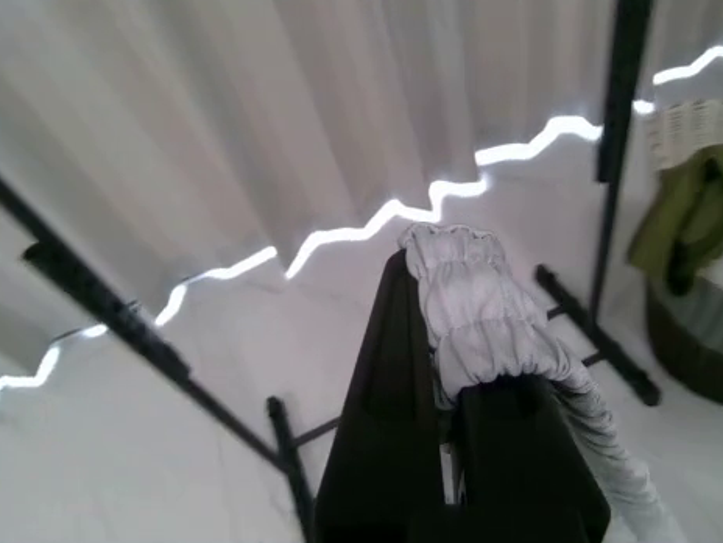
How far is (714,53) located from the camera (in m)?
1.555

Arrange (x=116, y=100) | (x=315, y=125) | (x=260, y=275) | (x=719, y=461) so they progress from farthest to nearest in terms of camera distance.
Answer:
(x=260, y=275) → (x=315, y=125) → (x=116, y=100) → (x=719, y=461)

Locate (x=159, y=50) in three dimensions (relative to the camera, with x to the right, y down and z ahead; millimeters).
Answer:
(-403, -445, 1038)

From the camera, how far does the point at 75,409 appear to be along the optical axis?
1347 mm

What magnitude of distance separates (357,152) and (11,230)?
82.7 centimetres

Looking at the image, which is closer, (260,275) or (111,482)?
(111,482)

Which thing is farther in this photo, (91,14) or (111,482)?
(111,482)

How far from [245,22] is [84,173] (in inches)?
19.25

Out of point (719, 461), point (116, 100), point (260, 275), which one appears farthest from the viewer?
point (260, 275)

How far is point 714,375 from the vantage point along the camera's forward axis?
0.889 m

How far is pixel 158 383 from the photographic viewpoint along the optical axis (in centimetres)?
133.0

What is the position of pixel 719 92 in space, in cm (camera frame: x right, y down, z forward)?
(110.0, -54.9, 148.6)

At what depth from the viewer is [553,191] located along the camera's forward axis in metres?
1.409

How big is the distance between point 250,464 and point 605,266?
0.850 m

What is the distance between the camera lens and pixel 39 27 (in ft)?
3.119

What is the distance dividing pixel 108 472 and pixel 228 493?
1.072ft

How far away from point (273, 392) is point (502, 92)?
1006 mm

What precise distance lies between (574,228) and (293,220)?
2.479 ft

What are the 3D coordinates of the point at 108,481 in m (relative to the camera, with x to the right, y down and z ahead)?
(-0.581, 0.485, 1.186)

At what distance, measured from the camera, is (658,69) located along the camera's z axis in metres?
1.524

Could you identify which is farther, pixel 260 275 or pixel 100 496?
pixel 260 275

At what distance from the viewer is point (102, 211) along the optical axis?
1.219 m

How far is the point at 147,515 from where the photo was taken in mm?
1109
